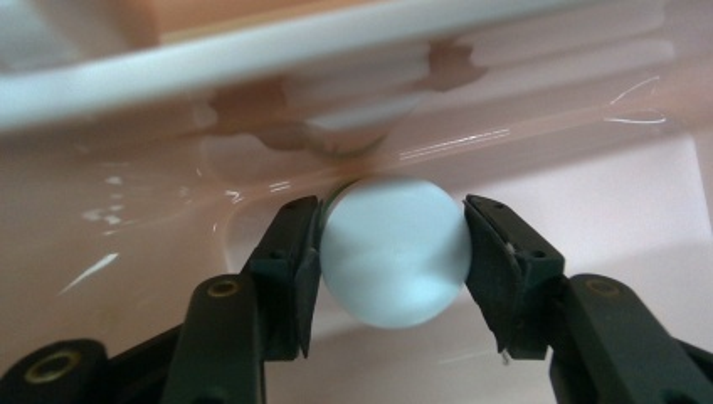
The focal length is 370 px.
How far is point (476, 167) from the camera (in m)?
0.153
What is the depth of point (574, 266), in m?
0.157
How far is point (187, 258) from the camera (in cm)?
14.0
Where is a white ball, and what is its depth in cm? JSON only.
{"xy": [394, 251], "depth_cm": 9.1}
